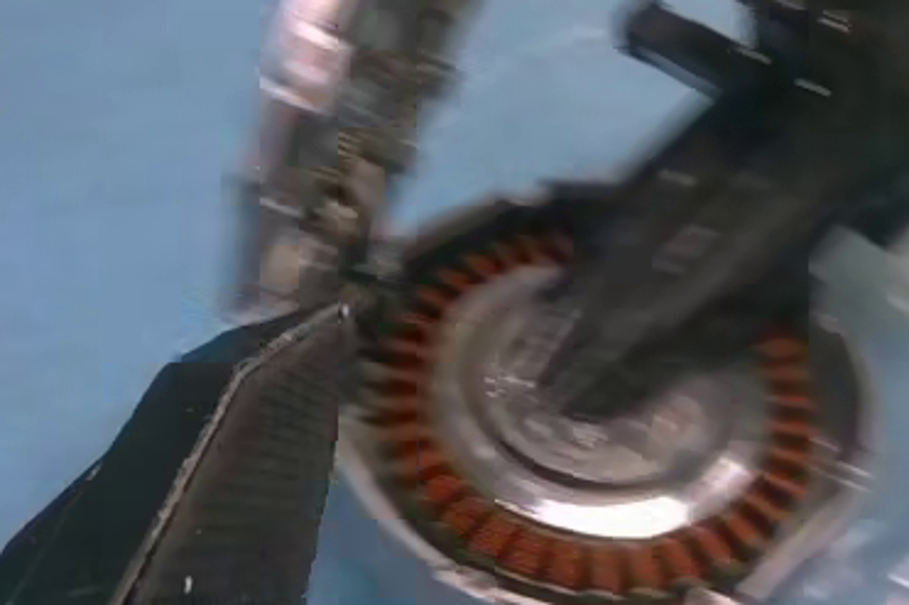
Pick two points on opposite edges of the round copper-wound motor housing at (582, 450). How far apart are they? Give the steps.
Physical span: about 7.3 cm
Opposite edges: (380, 325), (788, 577)
Span in pixels = sqrt((788 - 380)^2 + (577 - 325)^2) = 480 px
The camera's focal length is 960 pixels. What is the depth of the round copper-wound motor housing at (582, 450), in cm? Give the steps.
Distance = focal length * physical span / span in pixels = 960 * 7.3 / 480 = 14.6 cm
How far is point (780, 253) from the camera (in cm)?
15.0
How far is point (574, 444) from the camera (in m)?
0.15
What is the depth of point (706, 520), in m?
0.14
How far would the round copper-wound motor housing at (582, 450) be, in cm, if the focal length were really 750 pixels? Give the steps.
Distance = focal length * physical span / span in pixels = 750 * 7.3 / 480 = 11.4 cm
